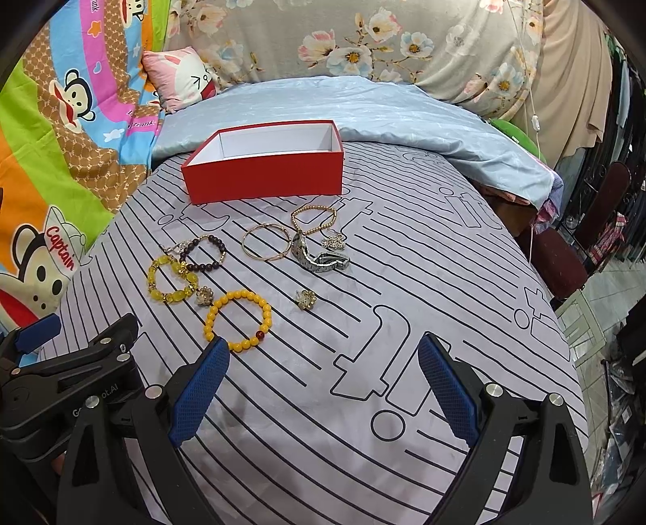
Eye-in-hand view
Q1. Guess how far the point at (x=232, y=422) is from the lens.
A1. The camera is 153 millimetres from the point at (x=232, y=422).

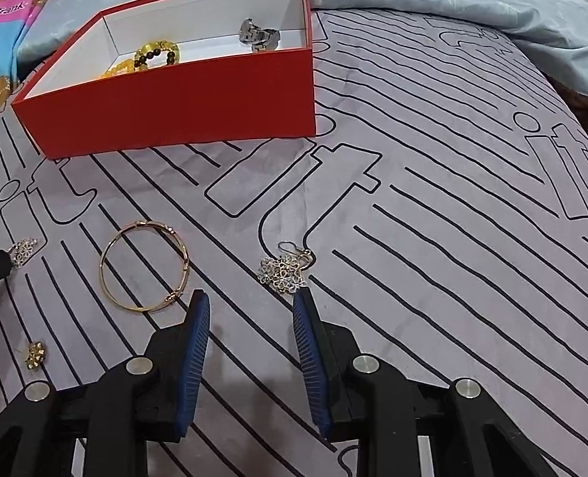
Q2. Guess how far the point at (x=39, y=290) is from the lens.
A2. The camera is 175 millimetres from the point at (x=39, y=290).

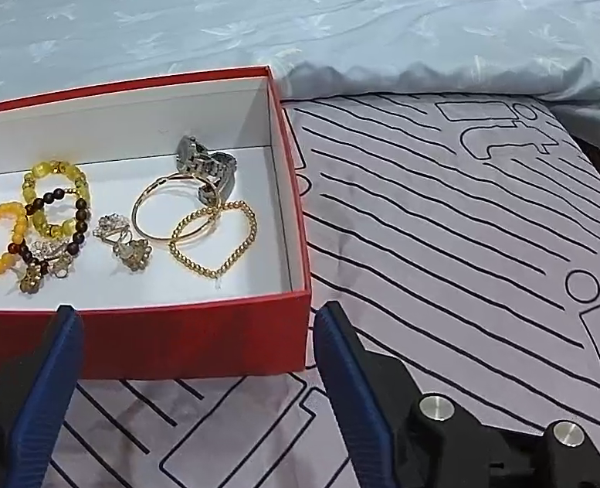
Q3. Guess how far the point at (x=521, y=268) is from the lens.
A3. The camera is 271 millimetres from the point at (x=521, y=268).

